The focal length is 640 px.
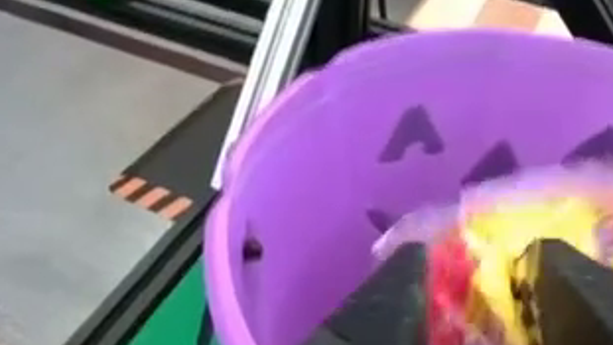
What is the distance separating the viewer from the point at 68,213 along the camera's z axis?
148.2 centimetres

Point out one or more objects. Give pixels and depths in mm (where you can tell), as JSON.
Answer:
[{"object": "yellow candy packet", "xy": [501, 237]}, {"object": "purple bucket", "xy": [546, 91], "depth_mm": 229}]

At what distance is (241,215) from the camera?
6.88 inches

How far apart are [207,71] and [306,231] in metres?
1.695

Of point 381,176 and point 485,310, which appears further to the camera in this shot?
point 381,176

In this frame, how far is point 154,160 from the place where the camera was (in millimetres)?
1601

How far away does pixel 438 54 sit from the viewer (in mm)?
223

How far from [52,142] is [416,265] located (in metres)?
1.683

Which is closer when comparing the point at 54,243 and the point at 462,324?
the point at 462,324

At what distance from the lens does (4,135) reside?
66.26 inches

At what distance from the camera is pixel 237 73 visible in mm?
1859

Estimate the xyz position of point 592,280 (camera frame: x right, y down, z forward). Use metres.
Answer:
(0.038, 0.015, 0.081)

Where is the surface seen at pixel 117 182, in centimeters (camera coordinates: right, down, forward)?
(-42.4, 2.2, 155.2)

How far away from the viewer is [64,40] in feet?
6.561

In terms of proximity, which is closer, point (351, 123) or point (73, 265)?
point (351, 123)

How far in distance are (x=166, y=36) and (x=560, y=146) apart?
30.8cm

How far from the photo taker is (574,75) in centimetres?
22.2

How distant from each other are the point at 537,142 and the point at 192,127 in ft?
4.925
